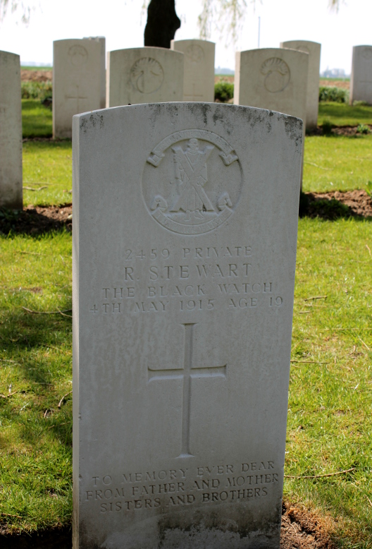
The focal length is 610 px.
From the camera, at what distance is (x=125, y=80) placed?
7832mm

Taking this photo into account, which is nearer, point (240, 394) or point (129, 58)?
point (240, 394)

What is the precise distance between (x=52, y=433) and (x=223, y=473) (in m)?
1.15

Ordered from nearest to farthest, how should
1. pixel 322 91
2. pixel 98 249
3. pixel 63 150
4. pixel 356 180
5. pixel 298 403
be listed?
pixel 98 249, pixel 298 403, pixel 356 180, pixel 63 150, pixel 322 91

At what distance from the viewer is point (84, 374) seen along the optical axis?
7.78 feet

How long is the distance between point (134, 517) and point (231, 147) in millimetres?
1563

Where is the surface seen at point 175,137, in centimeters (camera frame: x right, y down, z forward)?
(-4, -51, 226)

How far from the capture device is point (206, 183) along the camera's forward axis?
2357mm

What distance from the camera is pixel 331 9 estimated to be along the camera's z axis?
14.6 metres

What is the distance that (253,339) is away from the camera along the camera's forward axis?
2.53 metres

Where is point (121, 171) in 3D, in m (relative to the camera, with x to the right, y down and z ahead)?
(-0.24, -0.38, 2.23)

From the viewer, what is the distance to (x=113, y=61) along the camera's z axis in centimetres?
777

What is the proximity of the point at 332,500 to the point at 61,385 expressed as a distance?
1788mm

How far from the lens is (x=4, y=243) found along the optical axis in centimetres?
634

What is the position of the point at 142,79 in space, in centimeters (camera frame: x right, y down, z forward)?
(-56, -252, 786)

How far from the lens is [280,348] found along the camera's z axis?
8.46ft

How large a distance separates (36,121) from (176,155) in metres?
13.3

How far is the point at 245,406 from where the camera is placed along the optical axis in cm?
259

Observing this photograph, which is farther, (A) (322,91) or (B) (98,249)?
(A) (322,91)

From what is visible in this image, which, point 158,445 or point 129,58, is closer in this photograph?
point 158,445

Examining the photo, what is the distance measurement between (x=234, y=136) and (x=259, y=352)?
89cm

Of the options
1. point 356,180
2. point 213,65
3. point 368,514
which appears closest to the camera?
point 368,514

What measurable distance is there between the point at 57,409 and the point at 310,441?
1.47 m
